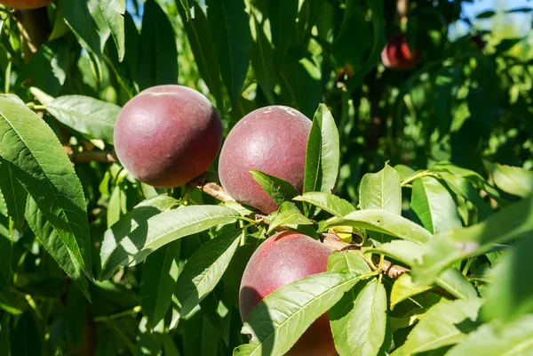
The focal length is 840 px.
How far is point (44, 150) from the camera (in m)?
0.476
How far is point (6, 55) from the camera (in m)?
0.701
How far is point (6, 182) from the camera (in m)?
0.478
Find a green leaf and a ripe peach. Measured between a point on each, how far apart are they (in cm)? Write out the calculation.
Green leaf: at (163, 232), depth: about 49.8 cm
Ripe peach: at (168, 135), depth: about 58.7 cm
Offset across the image: about 6.2 cm
Depth offset = 58.7 - 49.8 = 8.9 cm
Distance = sqrt(offset across the image^2 + depth offset^2) = sqrt(6.2^2 + 8.9^2) = 10.8 cm
